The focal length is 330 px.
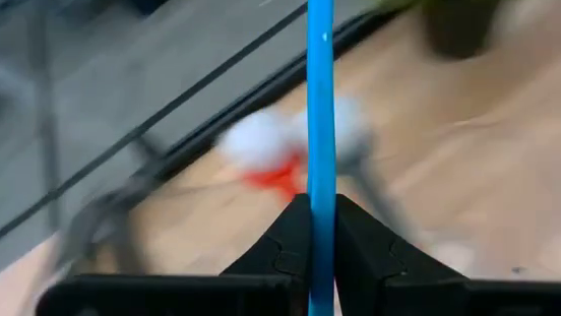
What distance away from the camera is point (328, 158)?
0.096 m

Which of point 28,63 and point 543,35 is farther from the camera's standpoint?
point 28,63

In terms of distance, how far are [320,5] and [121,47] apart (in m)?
2.226

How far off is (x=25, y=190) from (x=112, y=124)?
1.791 ft

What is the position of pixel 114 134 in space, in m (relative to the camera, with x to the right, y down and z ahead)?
(-0.826, -0.116, 1.621)

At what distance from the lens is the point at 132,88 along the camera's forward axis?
1745mm

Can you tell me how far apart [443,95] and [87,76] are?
85.31 inches

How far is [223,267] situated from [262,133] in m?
0.131

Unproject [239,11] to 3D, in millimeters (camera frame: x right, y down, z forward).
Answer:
(-223, -793, 1765)

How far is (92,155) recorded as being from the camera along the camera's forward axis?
1596 millimetres

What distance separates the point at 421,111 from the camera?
28.9cm

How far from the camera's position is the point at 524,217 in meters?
0.222

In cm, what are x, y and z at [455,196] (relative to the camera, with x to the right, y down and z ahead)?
(13.0, 2.9, 24.4)

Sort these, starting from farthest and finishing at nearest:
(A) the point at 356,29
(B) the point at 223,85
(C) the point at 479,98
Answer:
(B) the point at 223,85 → (A) the point at 356,29 → (C) the point at 479,98

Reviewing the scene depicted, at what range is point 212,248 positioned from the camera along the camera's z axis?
290mm

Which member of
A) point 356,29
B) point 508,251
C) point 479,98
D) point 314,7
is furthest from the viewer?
point 356,29

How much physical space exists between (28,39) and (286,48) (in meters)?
2.249

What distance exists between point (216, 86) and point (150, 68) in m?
0.546

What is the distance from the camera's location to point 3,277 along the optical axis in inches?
14.34

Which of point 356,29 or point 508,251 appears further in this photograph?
point 356,29

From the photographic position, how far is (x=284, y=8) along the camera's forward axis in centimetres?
163.7

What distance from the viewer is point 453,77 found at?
295 mm

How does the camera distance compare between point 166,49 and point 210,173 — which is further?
point 166,49
